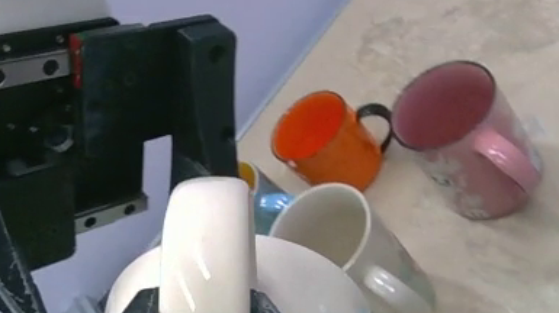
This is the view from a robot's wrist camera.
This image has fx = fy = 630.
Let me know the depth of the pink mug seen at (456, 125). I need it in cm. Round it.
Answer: 48 centimeters.
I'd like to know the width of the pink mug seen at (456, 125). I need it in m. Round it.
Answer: 0.08 meters.
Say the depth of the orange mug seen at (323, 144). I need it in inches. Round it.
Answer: 25 inches.
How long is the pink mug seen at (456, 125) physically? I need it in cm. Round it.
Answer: 14 centimeters.
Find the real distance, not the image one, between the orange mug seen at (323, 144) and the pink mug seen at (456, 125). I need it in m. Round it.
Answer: 0.18 meters.
